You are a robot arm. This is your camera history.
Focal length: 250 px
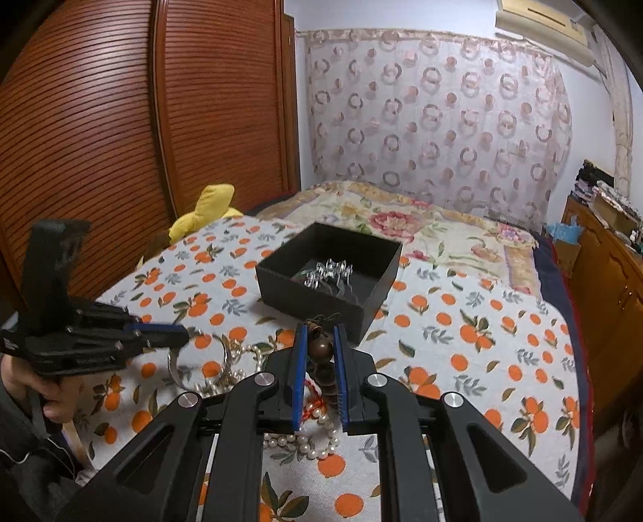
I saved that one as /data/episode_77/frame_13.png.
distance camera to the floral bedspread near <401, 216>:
119.4 cm
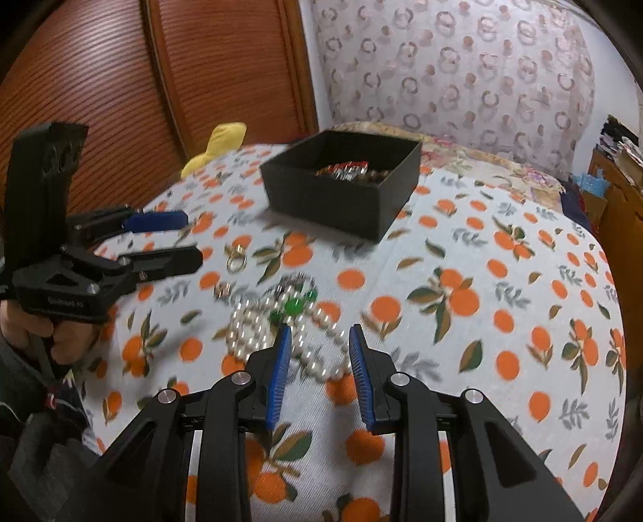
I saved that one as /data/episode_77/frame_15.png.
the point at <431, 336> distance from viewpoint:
14.7 cm
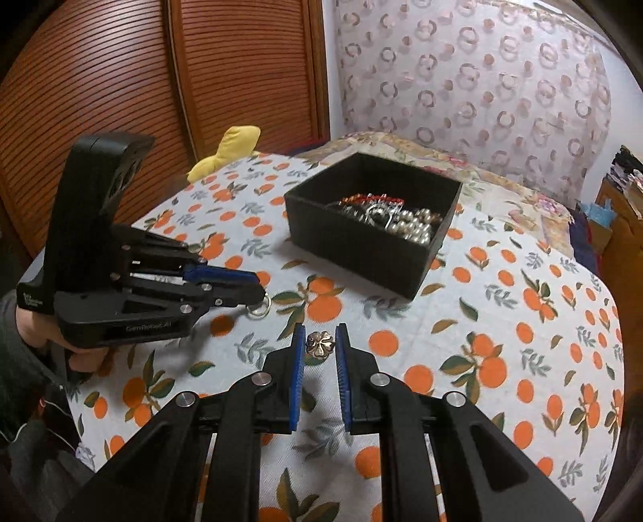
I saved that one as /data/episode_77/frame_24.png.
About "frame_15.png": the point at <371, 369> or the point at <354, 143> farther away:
the point at <354, 143>
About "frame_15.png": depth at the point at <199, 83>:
64.8 cm
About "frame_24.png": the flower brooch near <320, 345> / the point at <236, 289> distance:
7.7 cm
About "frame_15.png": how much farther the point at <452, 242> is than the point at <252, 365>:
11.1 cm
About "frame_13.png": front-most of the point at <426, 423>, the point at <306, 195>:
the point at <426, 423>
